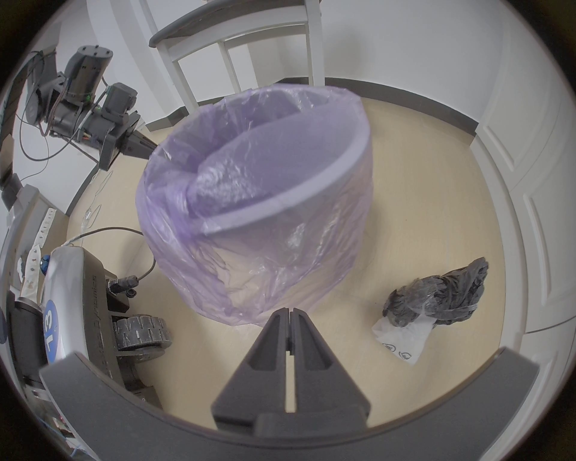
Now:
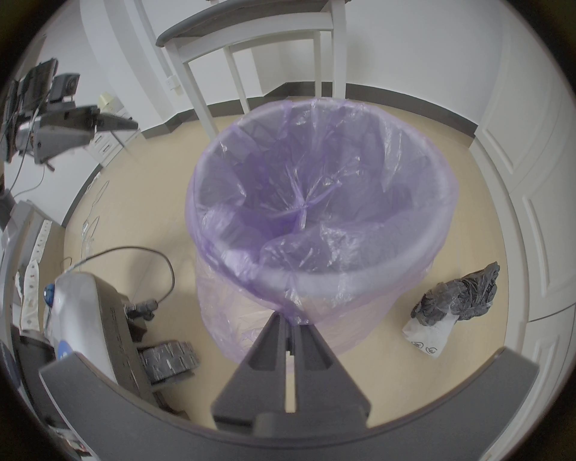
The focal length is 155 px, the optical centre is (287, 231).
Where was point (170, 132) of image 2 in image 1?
[172, 125]
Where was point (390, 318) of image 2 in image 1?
[361, 315]
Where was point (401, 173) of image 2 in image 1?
[345, 145]
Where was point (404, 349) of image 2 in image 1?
[375, 350]
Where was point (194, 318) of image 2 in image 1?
[171, 298]
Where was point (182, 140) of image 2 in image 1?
hidden
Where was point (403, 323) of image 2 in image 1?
[373, 321]
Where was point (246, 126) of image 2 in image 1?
[209, 115]
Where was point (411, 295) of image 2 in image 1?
[387, 292]
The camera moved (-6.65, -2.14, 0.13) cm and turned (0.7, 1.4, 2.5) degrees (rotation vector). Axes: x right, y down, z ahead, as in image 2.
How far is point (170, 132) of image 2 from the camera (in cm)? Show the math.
Match in image 1: (172, 125)
Lens distortion: too large to triangulate
Depth by eye ≈ 87.9 cm
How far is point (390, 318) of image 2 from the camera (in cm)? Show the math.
Match in image 1: (361, 315)
Lens distortion: too large to triangulate
Depth by eye ≈ 23.9 cm
